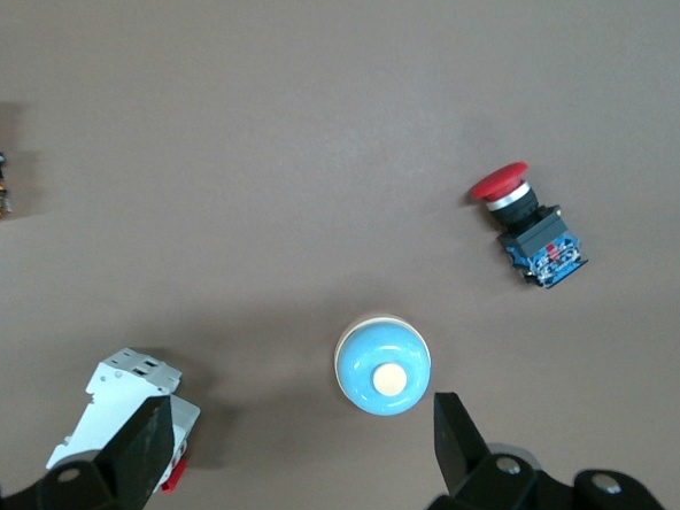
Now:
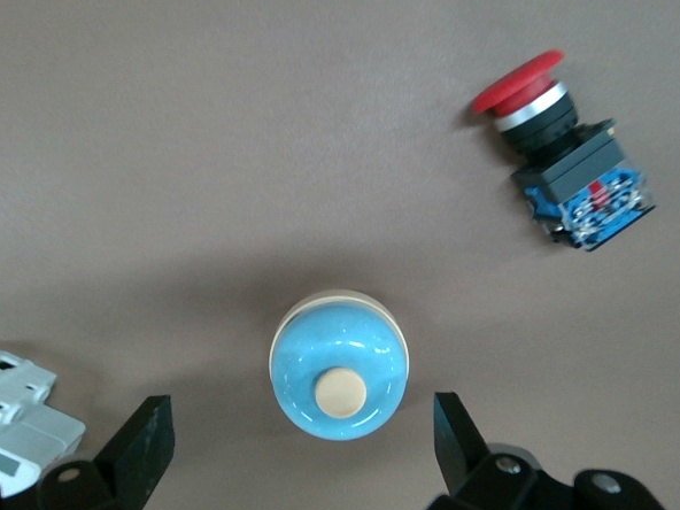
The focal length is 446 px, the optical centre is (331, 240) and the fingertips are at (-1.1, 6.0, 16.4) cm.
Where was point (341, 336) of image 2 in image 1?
[387, 344]
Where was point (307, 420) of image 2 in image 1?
[365, 401]
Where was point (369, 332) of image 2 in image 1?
[404, 341]
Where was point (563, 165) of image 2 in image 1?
[529, 233]
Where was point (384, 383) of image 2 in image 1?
[416, 373]
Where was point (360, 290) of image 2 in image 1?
[396, 313]
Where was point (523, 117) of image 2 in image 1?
[504, 203]
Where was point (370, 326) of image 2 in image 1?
[405, 337]
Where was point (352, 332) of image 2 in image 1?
[393, 341]
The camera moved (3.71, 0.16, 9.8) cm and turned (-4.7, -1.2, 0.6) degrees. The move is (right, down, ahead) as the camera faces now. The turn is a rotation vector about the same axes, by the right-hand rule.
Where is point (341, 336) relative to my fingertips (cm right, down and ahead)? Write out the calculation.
In image 1: (387, 344)
Lens distortion: small
With the camera's turn undone = (387, 344) rotated by (4.7, 1.2, -0.6) degrees = (396, 306)
Disparity in x = 396 - 341 = 55 px
Pixels from centre = 396 - 331 = 65 px
Depth = (focal length × move right - pixels from centre × move ahead) / disparity = (446 × 3.71 - 65 × 9.8) / 55 = (1654.66 - 637) / 55 = 1017.66 / 55 = 18.5 cm
Right of the camera = (x - centre x) × depth / focal length = (341 - 331) × 18.5 / 446 = 0.4 cm
Down from the camera = (y - centre y) × depth / focal length = (336 - 240) × 18.5 / 446 = 4.0 cm
From the fingertips = (right, down, depth) - fingertips = (0.4, 4.0, 18.5) - (-1.1, 6.0, 16.4) = (1.5, -2.0, 2.1) cm
Would the fingertips close on that exact spot? no
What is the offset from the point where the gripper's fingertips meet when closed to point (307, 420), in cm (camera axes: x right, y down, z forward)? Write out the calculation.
In image 1: (365, 401)
Lens distortion: small
With the camera's turn undone = (365, 401) rotated by (4.7, 1.2, -0.6) degrees = (375, 361)
Disparity in x = 375 - 307 = 68 px
Pixels from centre = 375 - 331 = 44 px
Depth = (focal length × move right - pixels from centre × move ahead) / disparity = (446 × 3.71 - 44 × 9.8) / 68 = (1654.66 - 431.2) / 68 = 1223.46 / 68 = 18.0 cm
Right of the camera = (x - centre x) × depth / focal length = (307 - 331) × 18.0 / 446 = -1.0 cm
Down from the camera = (y - centre y) × depth / focal length = (420 - 240) × 18.0 / 446 = 7.3 cm
From the fingertips = (right, down, depth) - fingertips = (-1.0, 7.3, 18.0) - (-1.1, 6.0, 16.4) = (0.1, 1.3, 1.6) cm
Would the fingertips close on that exact spot? maybe
